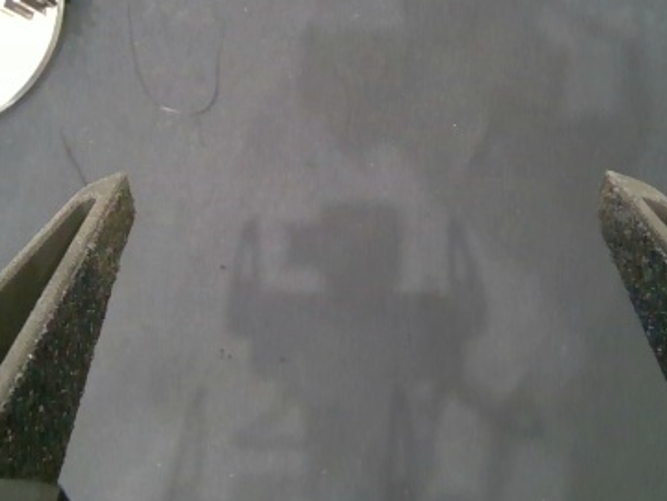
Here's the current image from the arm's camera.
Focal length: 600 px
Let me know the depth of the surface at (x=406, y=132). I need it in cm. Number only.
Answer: 31.0
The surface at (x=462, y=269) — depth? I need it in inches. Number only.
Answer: 12.4
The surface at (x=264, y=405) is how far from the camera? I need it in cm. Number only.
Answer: 32.2
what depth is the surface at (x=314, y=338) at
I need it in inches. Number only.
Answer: 12.6
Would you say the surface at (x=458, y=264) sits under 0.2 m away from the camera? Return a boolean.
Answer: False
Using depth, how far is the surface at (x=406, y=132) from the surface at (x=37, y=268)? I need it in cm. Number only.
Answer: 23.9
